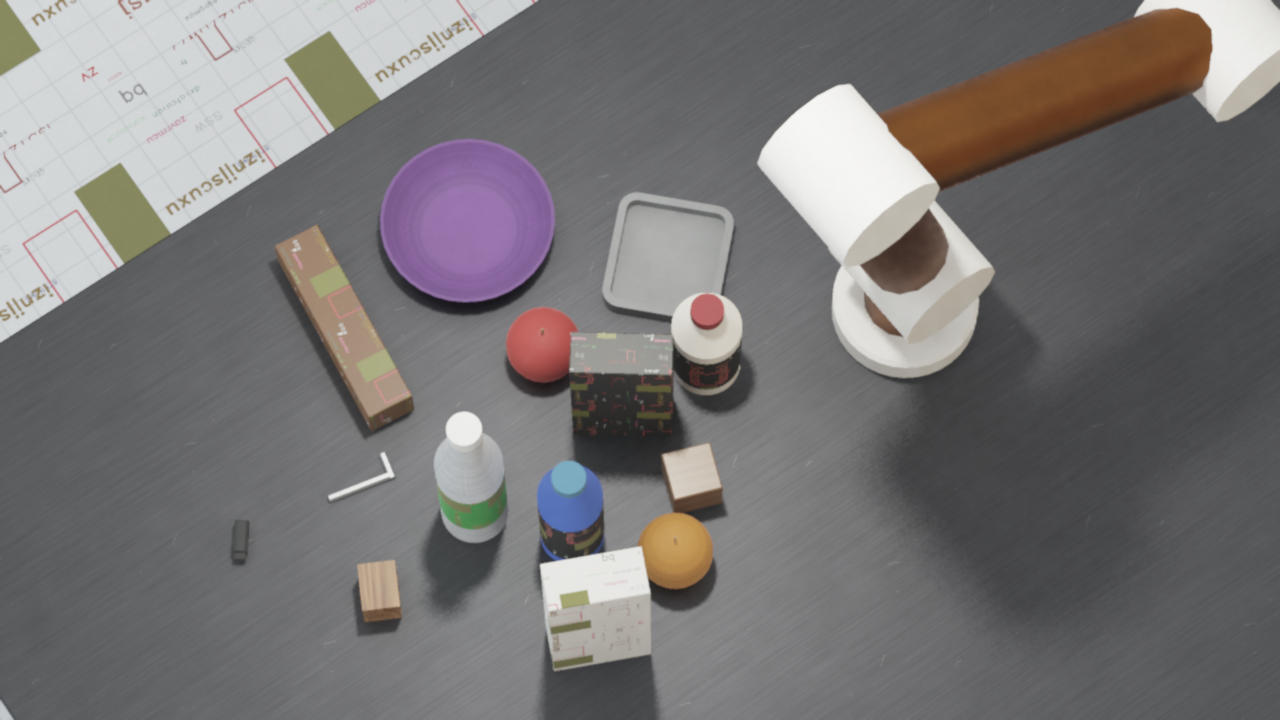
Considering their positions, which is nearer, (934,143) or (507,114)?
(934,143)

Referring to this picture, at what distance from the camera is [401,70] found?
4.79 metres

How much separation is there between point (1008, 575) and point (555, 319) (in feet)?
1.52

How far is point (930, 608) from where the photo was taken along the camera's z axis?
155.27 inches

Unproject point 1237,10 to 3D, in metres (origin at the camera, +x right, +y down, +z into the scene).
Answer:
(0.498, -0.291, 3.696)

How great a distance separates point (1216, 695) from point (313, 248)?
904 mm

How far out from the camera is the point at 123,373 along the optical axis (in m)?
4.02

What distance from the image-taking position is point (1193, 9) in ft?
12.14

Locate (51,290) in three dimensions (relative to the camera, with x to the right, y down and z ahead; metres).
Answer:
(-0.625, -0.074, 4.713)

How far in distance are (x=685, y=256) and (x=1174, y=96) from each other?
0.55 meters

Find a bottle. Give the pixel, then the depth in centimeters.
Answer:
(470,481), 382.1 centimeters

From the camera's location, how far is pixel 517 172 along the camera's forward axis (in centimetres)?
406.6

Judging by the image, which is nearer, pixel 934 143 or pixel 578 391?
pixel 934 143

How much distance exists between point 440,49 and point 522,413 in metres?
0.89

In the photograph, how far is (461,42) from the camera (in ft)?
15.77

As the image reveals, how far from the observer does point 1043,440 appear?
399.6cm

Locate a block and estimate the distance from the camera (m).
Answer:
(691, 478), 3.938 m

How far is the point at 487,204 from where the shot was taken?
4070 millimetres
